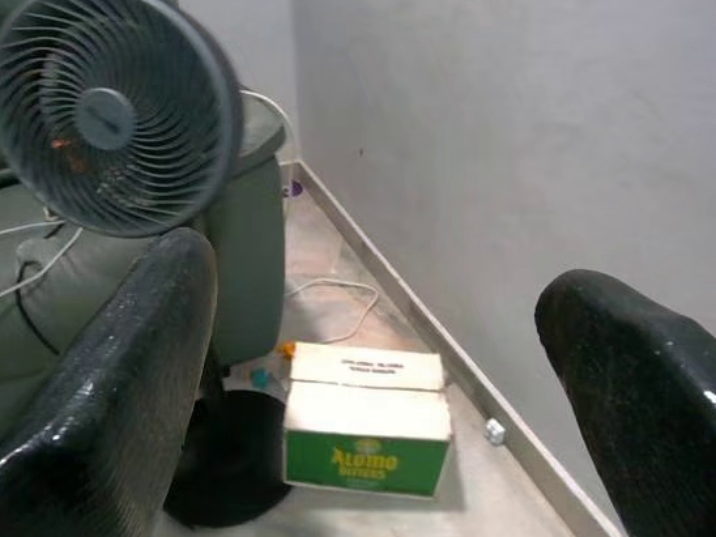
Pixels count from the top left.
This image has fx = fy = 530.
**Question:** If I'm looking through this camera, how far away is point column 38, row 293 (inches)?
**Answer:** 31.8

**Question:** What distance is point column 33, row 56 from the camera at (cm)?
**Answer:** 52.9

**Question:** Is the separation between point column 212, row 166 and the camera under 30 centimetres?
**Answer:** no

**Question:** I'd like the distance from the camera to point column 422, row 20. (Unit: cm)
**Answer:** 99.9

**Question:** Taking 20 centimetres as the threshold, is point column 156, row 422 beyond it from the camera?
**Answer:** no

